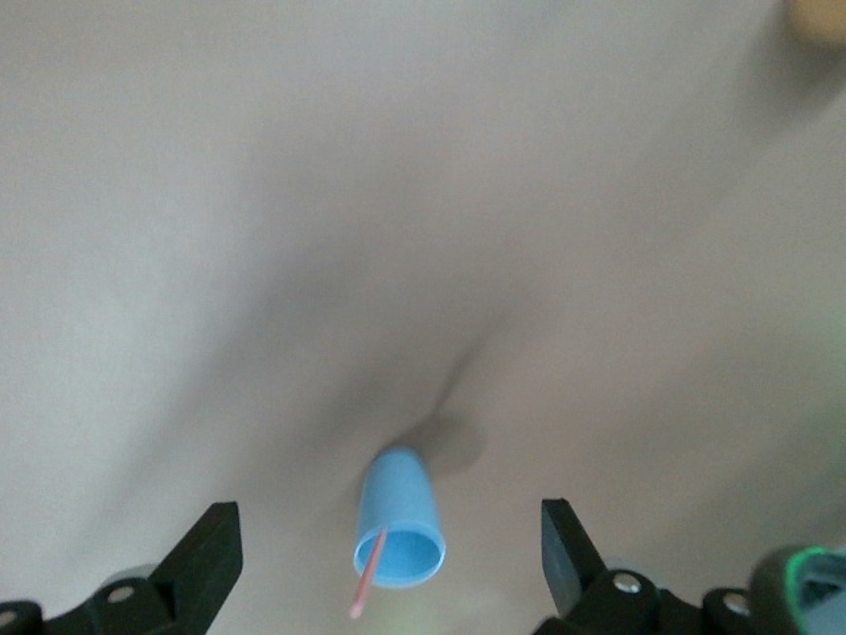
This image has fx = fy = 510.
Give me the range from the camera to the blue cup.
Options: 45 cm | 29 cm
=> 45 cm
The blue cup: how wide?
Options: 16 cm | 24 cm | 7 cm | 10 cm
=> 7 cm
Can u tell how long the blue cup is
Options: 12 cm | 40 cm | 22 cm
=> 12 cm
